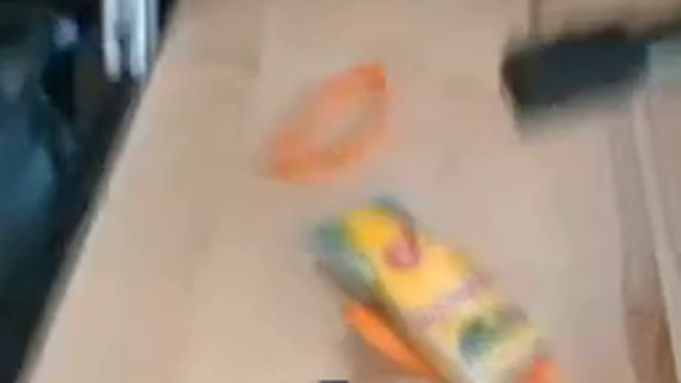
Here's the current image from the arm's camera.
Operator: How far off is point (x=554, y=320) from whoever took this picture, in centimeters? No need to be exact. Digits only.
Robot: 31
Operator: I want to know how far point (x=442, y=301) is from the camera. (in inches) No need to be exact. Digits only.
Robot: 12
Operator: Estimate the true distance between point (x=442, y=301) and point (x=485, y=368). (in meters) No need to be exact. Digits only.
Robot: 0.03
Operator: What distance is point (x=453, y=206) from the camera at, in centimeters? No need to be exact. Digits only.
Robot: 35
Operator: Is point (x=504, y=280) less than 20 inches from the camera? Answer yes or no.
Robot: Yes
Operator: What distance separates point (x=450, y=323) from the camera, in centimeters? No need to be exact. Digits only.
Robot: 29
